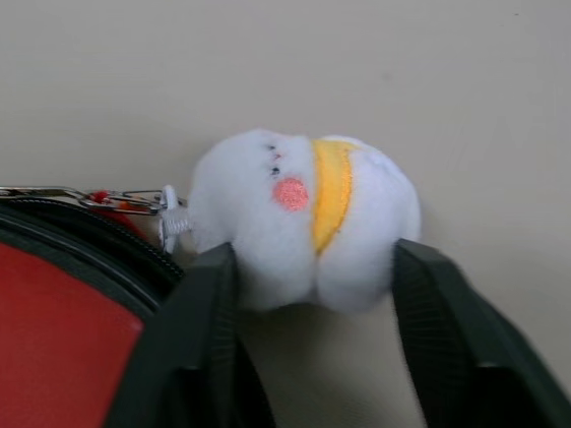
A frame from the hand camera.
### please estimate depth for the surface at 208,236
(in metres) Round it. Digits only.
0.10

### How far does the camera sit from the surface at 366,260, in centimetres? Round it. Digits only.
9

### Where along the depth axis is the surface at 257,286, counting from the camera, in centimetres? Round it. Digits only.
9

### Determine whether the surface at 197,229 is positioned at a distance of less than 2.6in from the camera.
No

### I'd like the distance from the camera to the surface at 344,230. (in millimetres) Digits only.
91

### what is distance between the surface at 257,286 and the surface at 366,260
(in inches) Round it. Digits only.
1

